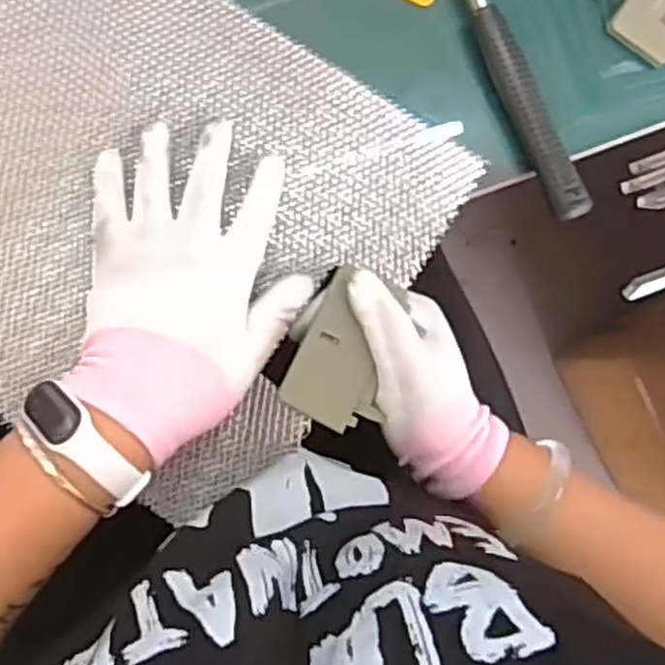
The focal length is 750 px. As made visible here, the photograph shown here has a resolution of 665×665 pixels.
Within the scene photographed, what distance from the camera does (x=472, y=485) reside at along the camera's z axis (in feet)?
1.40

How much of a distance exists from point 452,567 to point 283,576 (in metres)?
0.07

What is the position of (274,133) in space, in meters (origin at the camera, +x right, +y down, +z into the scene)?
(-0.035, -0.118, 0.433)

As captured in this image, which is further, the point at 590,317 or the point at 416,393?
the point at 590,317

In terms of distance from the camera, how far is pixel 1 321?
406 mm

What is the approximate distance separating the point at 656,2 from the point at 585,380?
0.81 metres

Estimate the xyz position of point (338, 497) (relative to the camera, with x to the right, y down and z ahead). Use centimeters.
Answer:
(0.1, 8.1, 39.9)

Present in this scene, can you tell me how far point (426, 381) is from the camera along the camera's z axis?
41.0cm

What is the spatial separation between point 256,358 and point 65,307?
0.372 ft

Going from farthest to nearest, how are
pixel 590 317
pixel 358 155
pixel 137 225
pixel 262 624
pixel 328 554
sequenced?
pixel 590 317
pixel 358 155
pixel 137 225
pixel 328 554
pixel 262 624

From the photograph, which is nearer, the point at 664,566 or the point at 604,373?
the point at 664,566

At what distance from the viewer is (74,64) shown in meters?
0.41

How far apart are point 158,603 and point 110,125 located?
0.853ft

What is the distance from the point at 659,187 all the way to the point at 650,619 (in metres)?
0.38

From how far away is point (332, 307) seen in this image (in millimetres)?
427

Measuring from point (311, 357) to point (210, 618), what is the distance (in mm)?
166

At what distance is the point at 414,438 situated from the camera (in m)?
0.42

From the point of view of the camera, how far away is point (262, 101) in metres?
0.43

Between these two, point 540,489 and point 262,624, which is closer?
point 262,624

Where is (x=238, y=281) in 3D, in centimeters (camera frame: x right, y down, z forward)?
(-5.2, -2.8, 40.7)

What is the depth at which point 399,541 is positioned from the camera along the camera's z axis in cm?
32.6

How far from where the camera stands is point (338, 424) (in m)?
0.42

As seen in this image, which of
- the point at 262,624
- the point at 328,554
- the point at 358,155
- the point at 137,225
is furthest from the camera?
the point at 358,155
